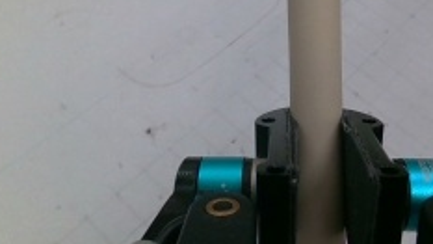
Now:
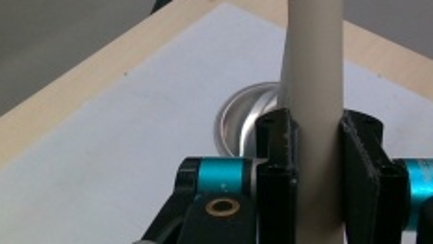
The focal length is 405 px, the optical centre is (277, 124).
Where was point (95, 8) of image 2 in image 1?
out of view
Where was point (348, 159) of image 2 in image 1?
on the gripper
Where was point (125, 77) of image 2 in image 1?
out of view
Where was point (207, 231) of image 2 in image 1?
on the gripper
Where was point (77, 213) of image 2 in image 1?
out of view
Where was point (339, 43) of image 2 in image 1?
moved
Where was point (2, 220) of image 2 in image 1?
out of view
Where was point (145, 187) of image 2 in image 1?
out of view
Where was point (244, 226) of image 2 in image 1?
on the gripper
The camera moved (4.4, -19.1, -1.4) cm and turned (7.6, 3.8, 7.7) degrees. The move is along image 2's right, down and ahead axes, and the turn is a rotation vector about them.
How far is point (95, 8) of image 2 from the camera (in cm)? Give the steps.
Match in image 1: out of view, so can't triangulate
Depth ≈ 157.4 cm
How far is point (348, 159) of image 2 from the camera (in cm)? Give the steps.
Match in image 1: it moves with the camera, so can't triangulate
Depth ≈ 9.6 cm
